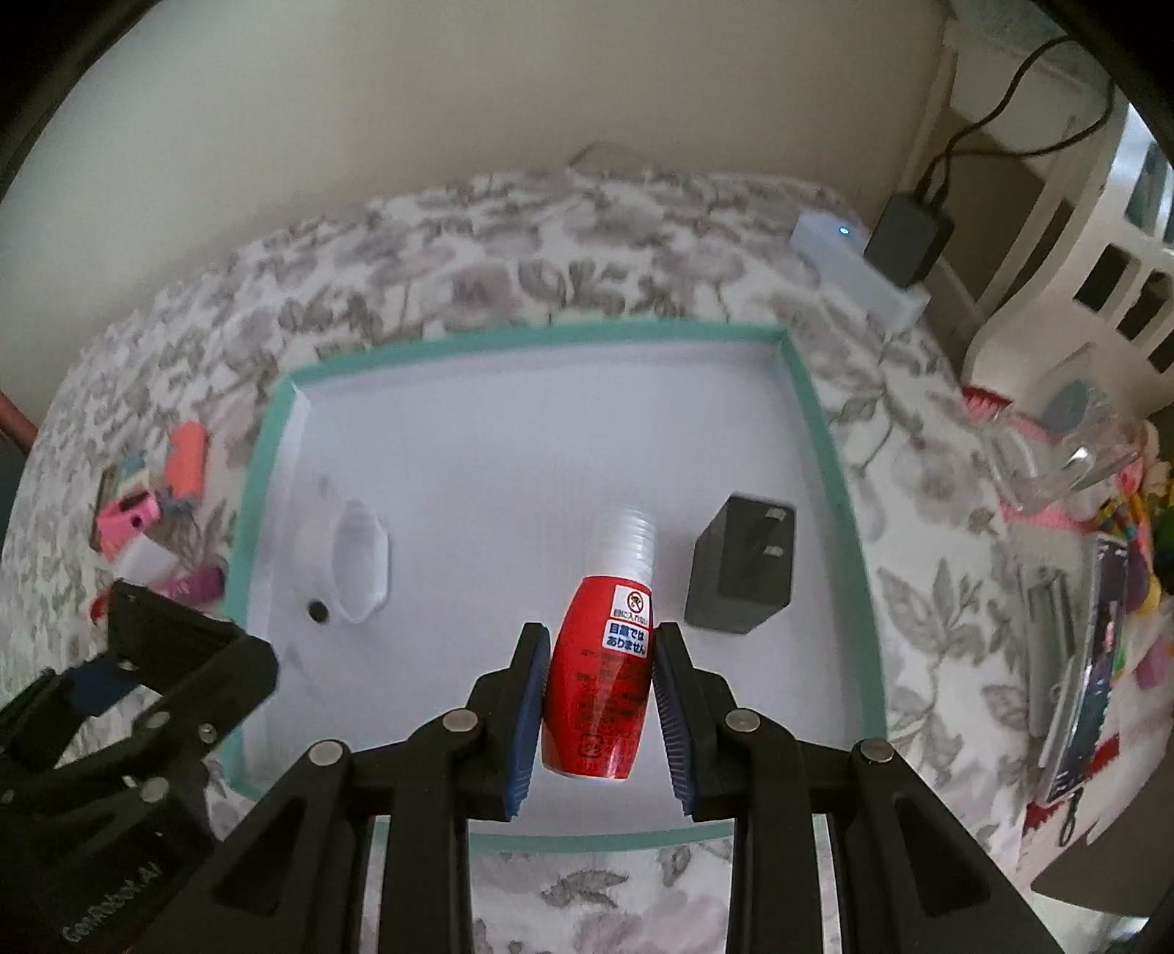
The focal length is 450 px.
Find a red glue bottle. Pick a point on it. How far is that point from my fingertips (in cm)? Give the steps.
Where the fingertips would meet: pixel (598, 641), depth ≈ 12.9 cm
Red glue bottle: pixel (601, 664), depth ≈ 10.4 cm
Ahead = object depth − fingertip depth = 10.4 − 12.9 = -2.5 cm
Right of the fingertips ≈ 0.0 cm
Down from the fingertips ≈ -0.1 cm
Straight-line distance = √(ahead² + right² + down²) = √((-2.5)² + 0.0² + (-0.1)²) = 2.5 cm
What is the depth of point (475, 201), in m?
0.321
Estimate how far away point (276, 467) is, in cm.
20.8
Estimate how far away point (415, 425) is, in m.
0.225
